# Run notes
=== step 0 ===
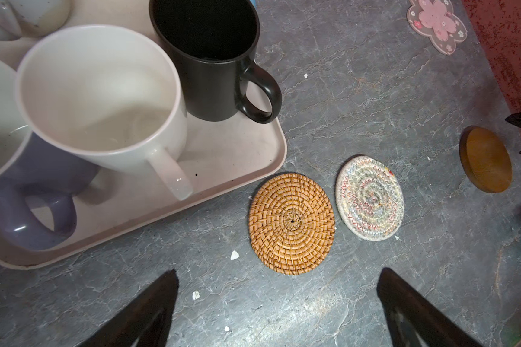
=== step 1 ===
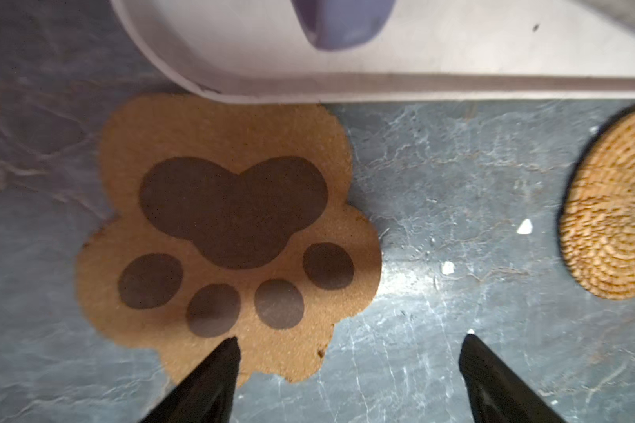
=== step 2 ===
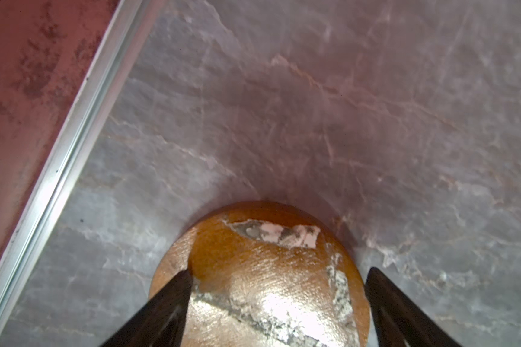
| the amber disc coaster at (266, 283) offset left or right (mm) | 5 left |
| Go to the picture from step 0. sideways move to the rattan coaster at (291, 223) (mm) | 18 right |
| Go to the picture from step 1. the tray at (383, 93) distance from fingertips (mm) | 89 |
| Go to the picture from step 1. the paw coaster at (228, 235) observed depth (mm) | 109 |
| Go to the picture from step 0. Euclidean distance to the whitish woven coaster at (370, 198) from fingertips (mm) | 219 |
